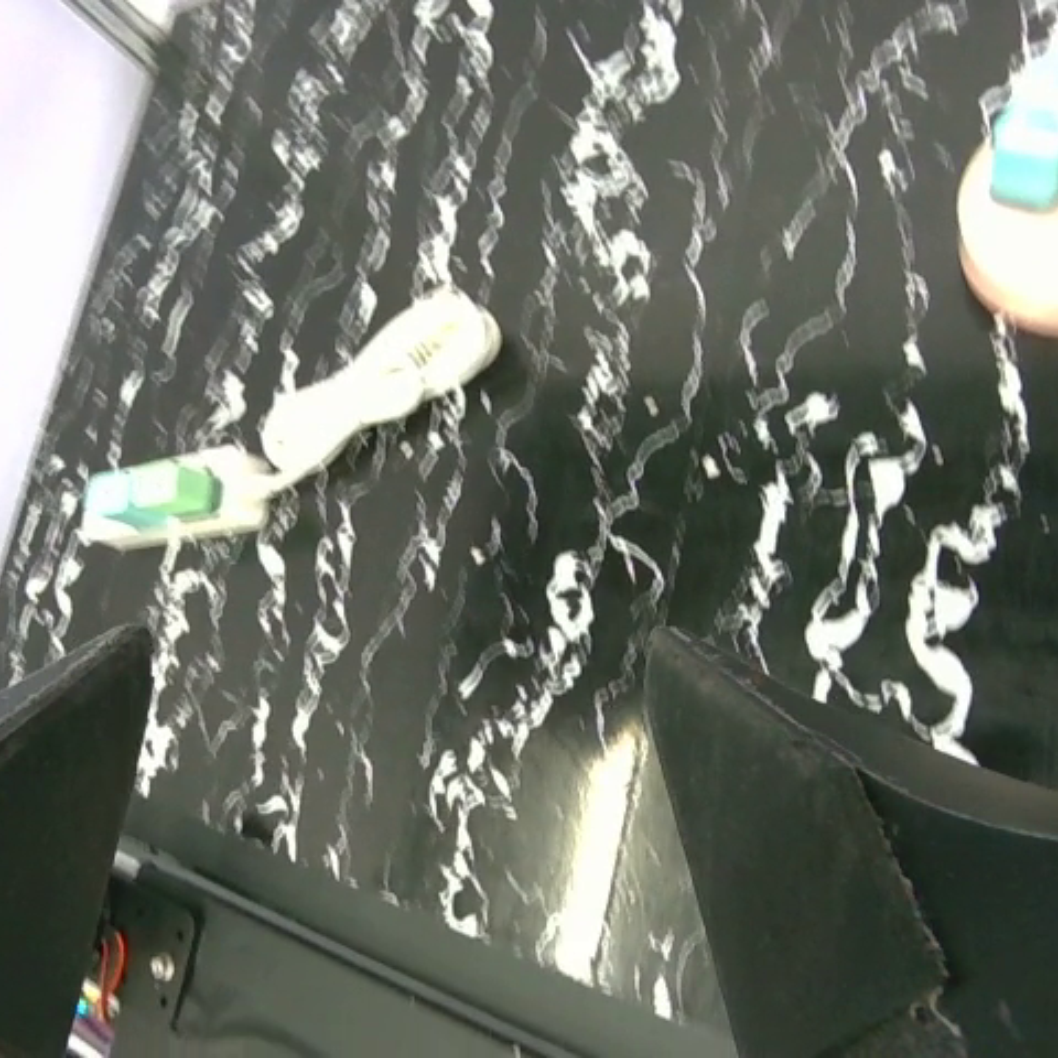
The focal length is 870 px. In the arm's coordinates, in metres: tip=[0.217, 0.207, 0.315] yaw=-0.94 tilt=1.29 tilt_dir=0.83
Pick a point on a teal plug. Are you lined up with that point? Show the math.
Teal plug: pixel (1050, 122)
Going straight down, the gripper lands at: (786, 772)
Offset right in the picture: about 0.146 m
Offset up in the picture: about 0.223 m
Picture right, in the arm's axes = (cos(yaw), sin(yaw)) = (cos(-0.94), sin(-0.94)) = (0.590, -0.808)
Picture up, in the arm's axes = (-sin(yaw), cos(yaw)) = (0.808, 0.590)
Move = offset right * picture right + offset up * picture up = 0.146 * (0.590, -0.808) + 0.223 * (0.808, 0.590) = (0.266, 0.014) m
Goal = tip + move = (0.217, 0.207) + (0.266, 0.014) = (0.483, 0.221) m
Distance to move = sqrt(0.266^2 + 0.014^2) = 0.266 m
Lined up (within 0.02 m)? 0.266 >= 0.02, so no
